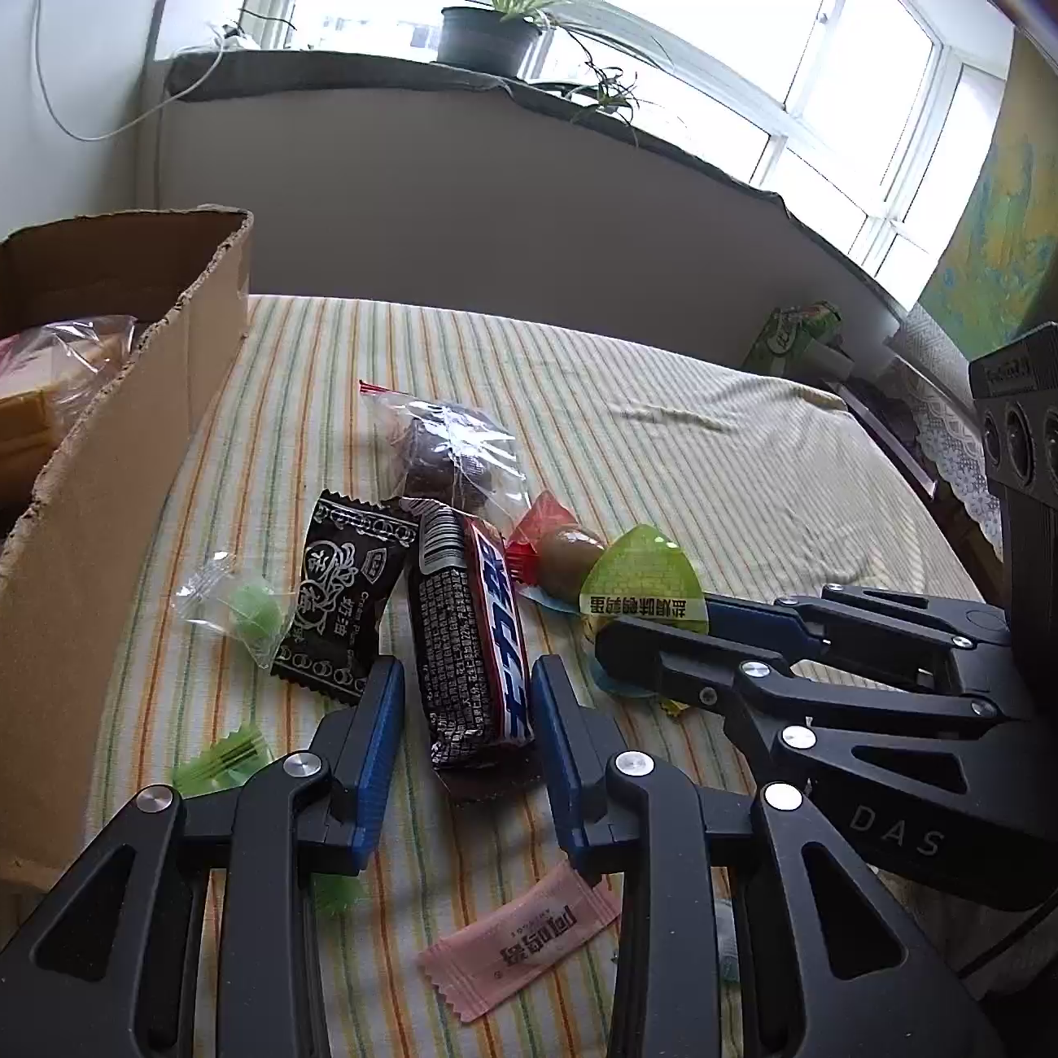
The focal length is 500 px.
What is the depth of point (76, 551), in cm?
7.7
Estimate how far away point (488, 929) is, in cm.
8.8
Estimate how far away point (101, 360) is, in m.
0.110
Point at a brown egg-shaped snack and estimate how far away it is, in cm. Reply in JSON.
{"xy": [569, 553], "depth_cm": 15.7}
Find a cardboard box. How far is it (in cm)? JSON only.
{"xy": [121, 465], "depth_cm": 9.7}
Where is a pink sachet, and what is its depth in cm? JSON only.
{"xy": [506, 949], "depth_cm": 8.5}
